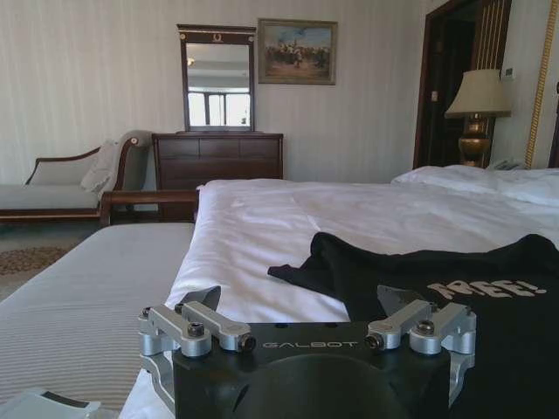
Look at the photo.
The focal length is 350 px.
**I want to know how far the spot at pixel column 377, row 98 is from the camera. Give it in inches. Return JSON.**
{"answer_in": 146.5}

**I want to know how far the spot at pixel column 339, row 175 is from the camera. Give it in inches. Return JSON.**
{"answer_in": 151.3}

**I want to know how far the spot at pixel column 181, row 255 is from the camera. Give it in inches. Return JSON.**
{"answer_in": 46.7}

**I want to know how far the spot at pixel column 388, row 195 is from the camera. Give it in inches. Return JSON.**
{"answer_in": 51.5}

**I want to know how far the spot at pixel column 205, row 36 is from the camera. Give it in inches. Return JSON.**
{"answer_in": 128.6}

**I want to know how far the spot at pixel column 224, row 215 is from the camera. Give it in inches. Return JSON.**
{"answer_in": 41.0}

